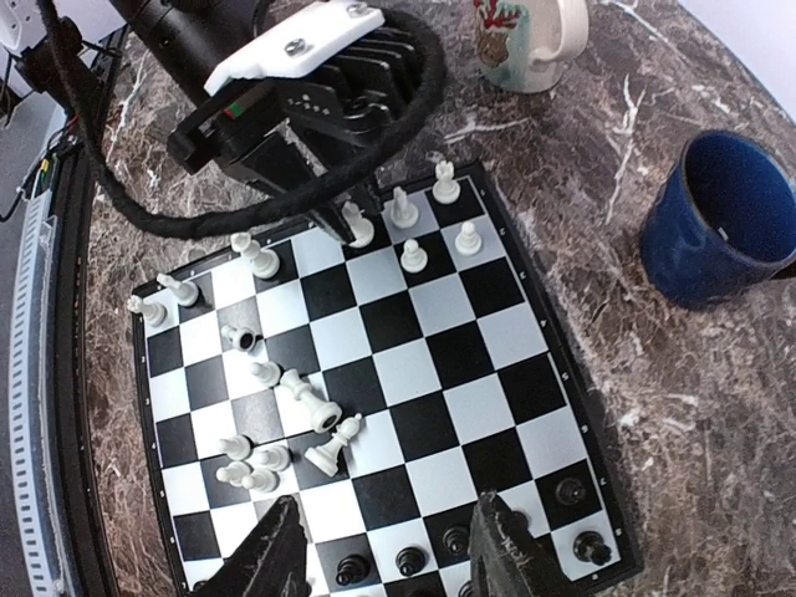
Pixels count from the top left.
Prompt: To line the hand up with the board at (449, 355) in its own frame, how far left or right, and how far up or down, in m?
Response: 0.035m right, 0.043m down

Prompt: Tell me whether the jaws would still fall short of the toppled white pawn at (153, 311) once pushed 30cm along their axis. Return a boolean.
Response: false

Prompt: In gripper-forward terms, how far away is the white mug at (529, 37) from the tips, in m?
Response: 0.252m

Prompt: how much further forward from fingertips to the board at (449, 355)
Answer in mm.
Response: 139mm

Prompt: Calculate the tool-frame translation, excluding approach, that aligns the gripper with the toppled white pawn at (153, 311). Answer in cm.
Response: 16.7cm left, 3.8cm down

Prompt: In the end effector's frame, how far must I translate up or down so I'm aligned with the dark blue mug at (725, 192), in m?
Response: 0.059m up

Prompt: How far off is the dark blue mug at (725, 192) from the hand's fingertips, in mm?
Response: 278mm

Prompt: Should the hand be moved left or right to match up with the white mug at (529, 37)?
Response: right

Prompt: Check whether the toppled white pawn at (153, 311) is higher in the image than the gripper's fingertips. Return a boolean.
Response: true

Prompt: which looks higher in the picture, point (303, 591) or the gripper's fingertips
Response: the gripper's fingertips

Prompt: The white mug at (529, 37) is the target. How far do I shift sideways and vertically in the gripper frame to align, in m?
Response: 0.102m right, 0.147m up

